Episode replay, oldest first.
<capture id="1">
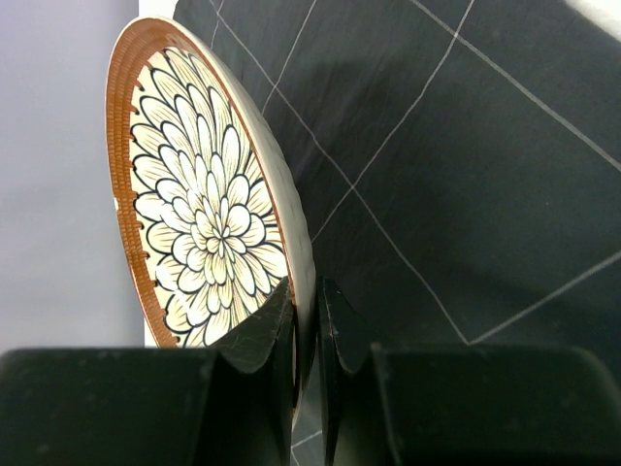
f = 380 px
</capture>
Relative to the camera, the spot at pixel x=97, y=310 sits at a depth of 55.2cm.
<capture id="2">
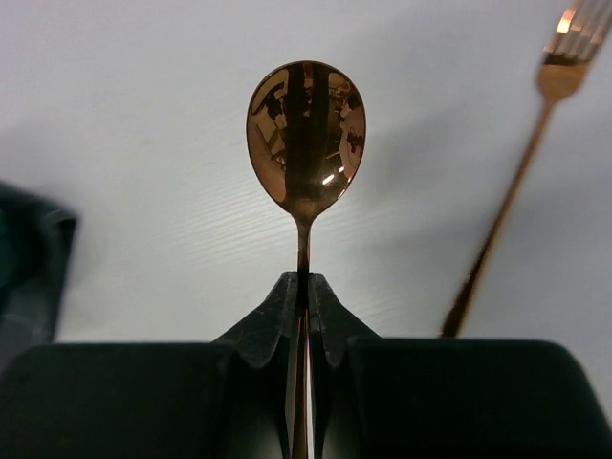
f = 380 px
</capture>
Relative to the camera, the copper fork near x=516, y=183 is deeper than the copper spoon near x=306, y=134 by 7.3cm.
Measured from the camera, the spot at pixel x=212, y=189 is 25.4cm away.
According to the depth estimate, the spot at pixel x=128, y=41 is 25.8cm from the camera.
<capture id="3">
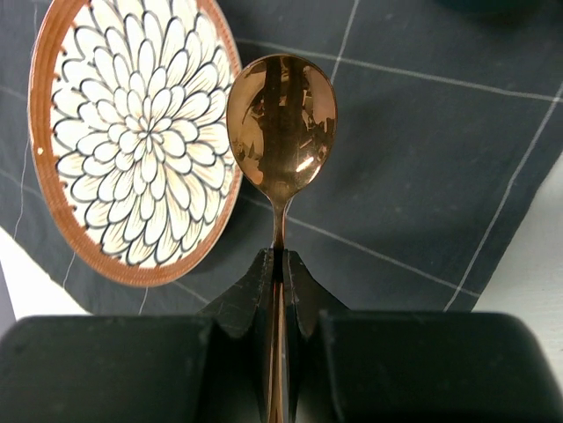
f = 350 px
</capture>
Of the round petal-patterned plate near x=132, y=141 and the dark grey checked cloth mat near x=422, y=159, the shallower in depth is the dark grey checked cloth mat.
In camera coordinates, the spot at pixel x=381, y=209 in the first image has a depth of 19.3cm.
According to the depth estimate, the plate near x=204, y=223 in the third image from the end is 21.9cm from the camera.
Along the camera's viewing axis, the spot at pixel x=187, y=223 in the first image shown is 24.1cm out.
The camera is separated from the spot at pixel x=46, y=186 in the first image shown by 47.2cm.
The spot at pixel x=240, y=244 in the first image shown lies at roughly 19.1cm from the camera.
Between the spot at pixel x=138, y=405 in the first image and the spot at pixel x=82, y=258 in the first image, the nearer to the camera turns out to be the spot at pixel x=138, y=405 in the first image.
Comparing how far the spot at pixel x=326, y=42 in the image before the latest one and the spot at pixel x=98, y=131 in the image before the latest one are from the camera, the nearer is the spot at pixel x=326, y=42 in the image before the latest one.
